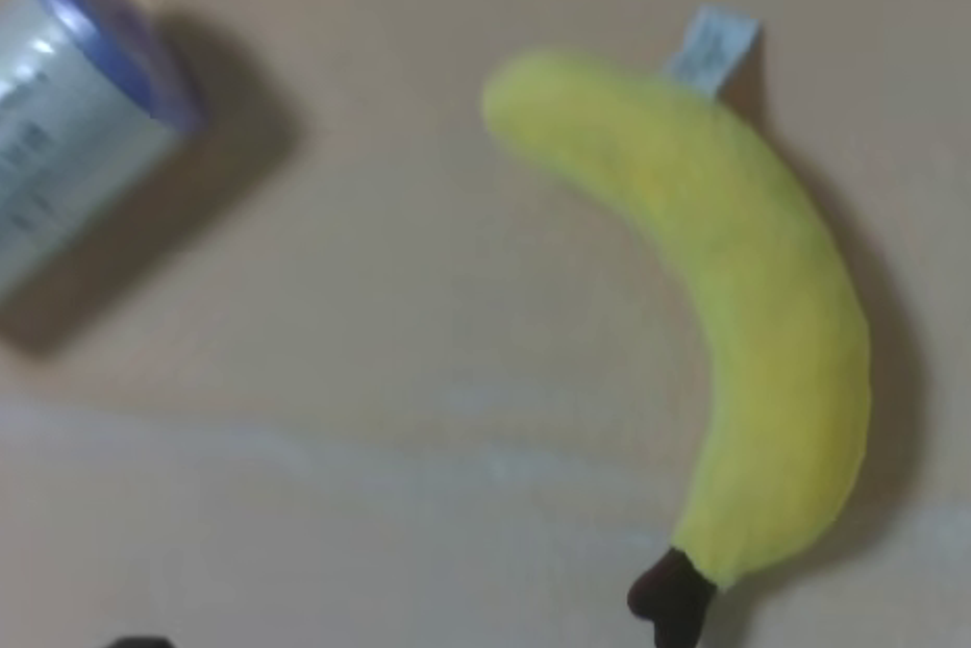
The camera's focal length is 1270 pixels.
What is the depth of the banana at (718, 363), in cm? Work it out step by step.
Real size ≈ 14.4 cm
Endpoints: (633, 75), (777, 563)
Size in pixels = √((777 - 633)² + (563 - 75)²) = 509 px
Distance = focal length · real size / size in pixels = 1270 · 14.4 / 509 = 35.9 cm
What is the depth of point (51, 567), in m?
0.406
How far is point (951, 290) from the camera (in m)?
0.378
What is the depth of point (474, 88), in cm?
39.8
